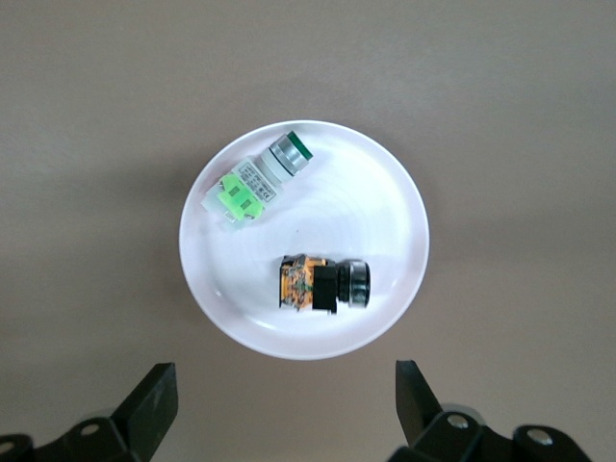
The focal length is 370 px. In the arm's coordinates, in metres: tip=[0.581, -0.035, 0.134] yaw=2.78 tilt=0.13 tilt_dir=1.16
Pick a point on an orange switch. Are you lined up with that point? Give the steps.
Orange switch: pixel (324, 282)
Spot straight below the gripper: (294, 274)
Offset right in the image ≈ 0.021 m
Offset up in the image ≈ -0.006 m
Image right, in the arm's axes = (cos(yaw), sin(yaw)) = (cos(2.78), sin(2.78)) = (-0.935, 0.354)
Image up, in the arm's axes = (-sin(yaw), cos(yaw)) = (-0.354, -0.935)
Move = offset right × image right + offset up × image up = 0.021 × (-0.935, 0.354) + (-0.006) × (-0.354, -0.935) = (-0.018, 0.013) m
Goal = tip + move = (0.581, -0.035) + (-0.018, 0.013) = (0.563, -0.022) m
Distance to move = √((-0.018)² + 0.013²) = 0.022 m
Lined up (within 0.02 m)? 0.022 ≥ 0.02, so no
